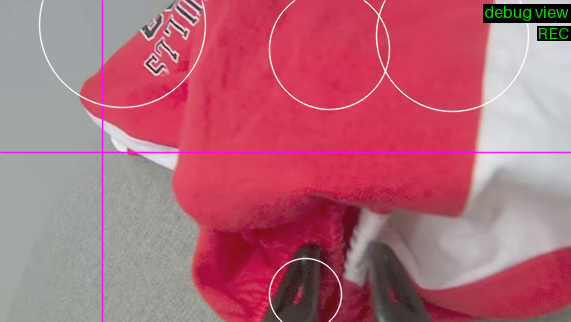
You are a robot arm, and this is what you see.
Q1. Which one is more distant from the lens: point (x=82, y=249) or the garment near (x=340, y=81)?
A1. point (x=82, y=249)

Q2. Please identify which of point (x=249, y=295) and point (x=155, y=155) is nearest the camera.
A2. point (x=249, y=295)

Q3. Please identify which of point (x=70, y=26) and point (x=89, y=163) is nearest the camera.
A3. point (x=89, y=163)

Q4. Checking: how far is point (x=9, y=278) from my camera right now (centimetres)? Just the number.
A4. 72.0

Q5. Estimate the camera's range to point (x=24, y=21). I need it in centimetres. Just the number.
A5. 58.7

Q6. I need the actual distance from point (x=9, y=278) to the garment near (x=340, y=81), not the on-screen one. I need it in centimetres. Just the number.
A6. 81.2

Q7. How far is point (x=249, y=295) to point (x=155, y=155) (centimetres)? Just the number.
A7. 11.5

